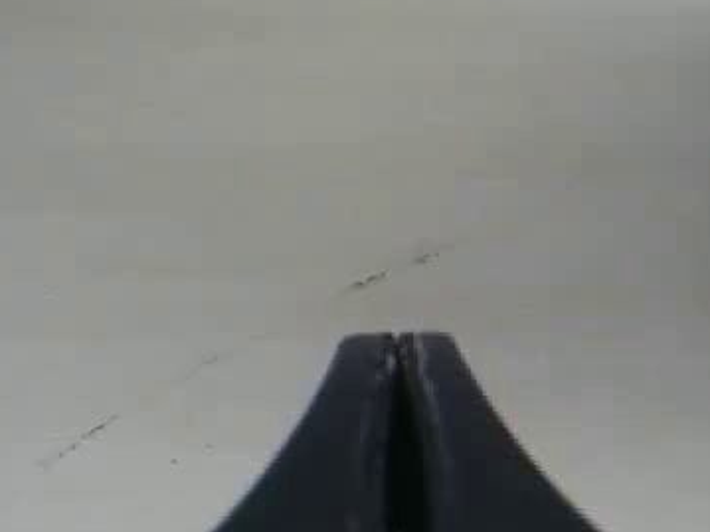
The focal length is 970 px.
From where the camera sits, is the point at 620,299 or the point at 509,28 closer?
the point at 620,299

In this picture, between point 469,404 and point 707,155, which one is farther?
point 707,155

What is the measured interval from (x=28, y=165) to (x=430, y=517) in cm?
40.0

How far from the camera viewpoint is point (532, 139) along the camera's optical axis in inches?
17.78

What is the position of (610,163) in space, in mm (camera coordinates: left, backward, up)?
(-116, -436, 46)

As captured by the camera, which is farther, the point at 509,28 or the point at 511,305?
the point at 509,28

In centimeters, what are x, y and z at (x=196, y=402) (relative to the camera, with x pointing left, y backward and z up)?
(5.3, -34.1, -4.6)

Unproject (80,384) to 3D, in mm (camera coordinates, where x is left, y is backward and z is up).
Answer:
(95, -349, -40)

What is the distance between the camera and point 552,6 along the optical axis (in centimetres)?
55.3

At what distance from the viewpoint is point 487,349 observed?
1.160ft

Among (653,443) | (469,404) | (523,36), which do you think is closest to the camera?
(469,404)

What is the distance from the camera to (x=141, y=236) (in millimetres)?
407

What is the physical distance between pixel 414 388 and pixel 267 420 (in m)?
0.239

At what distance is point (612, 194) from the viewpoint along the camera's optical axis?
1.375 ft

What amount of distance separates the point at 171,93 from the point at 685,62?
0.884 ft

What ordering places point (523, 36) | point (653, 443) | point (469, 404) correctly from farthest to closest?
point (523, 36) → point (653, 443) → point (469, 404)

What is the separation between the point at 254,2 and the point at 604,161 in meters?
0.241

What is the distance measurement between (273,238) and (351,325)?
0.060 meters

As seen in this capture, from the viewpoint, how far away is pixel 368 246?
0.399 metres

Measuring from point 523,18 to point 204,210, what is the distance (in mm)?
235

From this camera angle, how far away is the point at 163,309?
37.5 centimetres

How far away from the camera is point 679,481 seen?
30.9cm

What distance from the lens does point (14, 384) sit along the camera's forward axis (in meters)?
0.350
